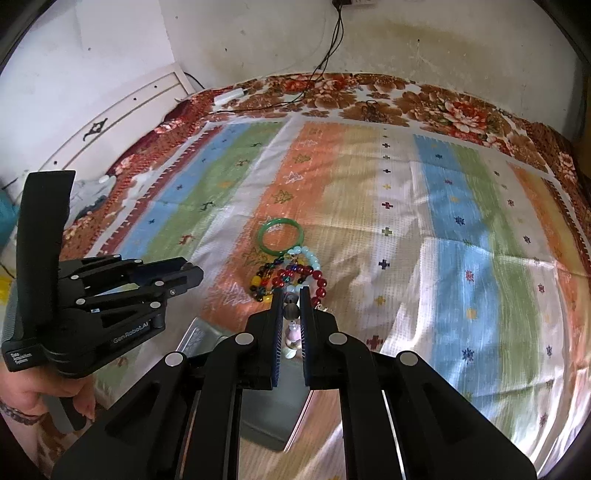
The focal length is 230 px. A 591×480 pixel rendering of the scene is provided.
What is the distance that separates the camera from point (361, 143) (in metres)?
0.512

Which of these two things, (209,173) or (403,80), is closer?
(209,173)

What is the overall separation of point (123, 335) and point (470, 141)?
843 millimetres

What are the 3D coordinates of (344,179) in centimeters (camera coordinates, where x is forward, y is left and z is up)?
(42.9, -9.8, 12.3)

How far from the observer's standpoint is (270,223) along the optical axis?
0.382 metres

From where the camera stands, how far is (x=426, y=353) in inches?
8.56

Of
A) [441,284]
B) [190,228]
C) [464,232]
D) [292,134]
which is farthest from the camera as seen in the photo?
[292,134]

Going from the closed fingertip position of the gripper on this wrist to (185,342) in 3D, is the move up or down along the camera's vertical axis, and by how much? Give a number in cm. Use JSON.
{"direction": "down", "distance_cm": 7.0}

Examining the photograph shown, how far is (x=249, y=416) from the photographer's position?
196 millimetres

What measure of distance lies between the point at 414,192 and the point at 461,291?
209mm

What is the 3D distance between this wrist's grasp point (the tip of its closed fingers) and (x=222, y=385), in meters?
0.078

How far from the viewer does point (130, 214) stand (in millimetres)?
467

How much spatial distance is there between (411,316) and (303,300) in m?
0.210

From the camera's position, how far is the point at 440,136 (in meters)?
0.524

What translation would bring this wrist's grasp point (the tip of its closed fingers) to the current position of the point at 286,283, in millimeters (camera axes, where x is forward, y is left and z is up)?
(168, 12, -18)

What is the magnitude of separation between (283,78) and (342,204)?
0.813m

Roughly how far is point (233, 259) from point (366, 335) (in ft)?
0.727

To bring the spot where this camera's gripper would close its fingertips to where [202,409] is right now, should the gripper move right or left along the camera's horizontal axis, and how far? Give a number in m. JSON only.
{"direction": "left", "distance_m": 0.026}

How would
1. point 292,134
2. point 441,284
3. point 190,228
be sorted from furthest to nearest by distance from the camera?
point 292,134 → point 190,228 → point 441,284

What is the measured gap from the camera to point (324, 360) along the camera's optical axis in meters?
0.071

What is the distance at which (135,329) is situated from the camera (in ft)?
0.307

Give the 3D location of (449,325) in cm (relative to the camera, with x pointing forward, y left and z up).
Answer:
(23.0, -20.0, -10.9)

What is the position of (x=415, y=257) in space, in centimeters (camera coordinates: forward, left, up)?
(29.5, -17.5, -2.2)

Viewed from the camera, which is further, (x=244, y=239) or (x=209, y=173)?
(x=209, y=173)

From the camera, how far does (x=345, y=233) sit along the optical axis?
343 mm

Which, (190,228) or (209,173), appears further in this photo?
(209,173)

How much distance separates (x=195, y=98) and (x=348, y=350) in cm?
121.3
